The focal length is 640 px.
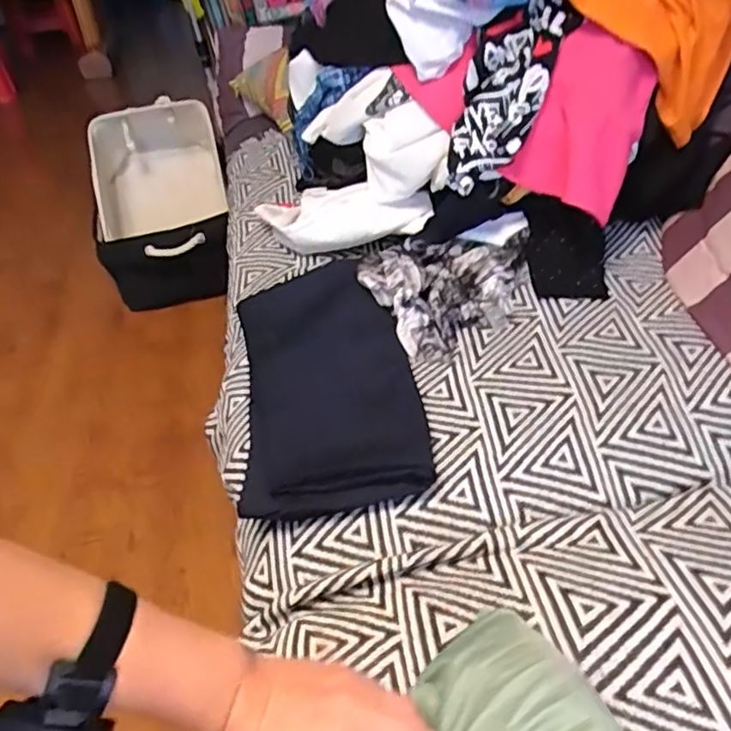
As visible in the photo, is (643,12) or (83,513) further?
(83,513)

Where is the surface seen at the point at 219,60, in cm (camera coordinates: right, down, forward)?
(-31.7, -66.1, 138.3)

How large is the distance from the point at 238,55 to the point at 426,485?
112.9 centimetres

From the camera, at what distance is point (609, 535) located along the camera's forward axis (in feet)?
1.929

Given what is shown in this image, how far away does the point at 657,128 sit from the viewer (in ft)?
2.845

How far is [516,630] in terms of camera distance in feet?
1.576

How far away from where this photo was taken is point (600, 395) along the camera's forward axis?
69.8cm

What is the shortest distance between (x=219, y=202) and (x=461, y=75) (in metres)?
1.179

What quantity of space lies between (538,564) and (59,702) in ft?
1.294

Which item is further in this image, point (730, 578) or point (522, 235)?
point (522, 235)

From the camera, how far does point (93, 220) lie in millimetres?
1460

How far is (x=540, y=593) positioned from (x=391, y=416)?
8.97 inches

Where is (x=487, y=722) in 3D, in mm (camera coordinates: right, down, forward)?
(82, 239, 426)

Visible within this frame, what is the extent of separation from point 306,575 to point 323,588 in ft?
0.081

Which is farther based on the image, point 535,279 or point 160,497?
point 160,497

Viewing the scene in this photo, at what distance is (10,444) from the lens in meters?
1.440

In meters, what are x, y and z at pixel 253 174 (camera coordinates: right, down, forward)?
(-0.207, -0.352, 1.177)

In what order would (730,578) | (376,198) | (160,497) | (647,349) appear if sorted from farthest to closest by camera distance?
(160,497) → (376,198) → (647,349) → (730,578)

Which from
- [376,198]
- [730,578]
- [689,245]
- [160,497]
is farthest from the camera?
[160,497]

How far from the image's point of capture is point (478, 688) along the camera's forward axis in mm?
446

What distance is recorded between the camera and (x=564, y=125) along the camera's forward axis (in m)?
0.779

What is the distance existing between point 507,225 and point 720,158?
0.287 m

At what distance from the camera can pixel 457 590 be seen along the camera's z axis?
1.868 feet
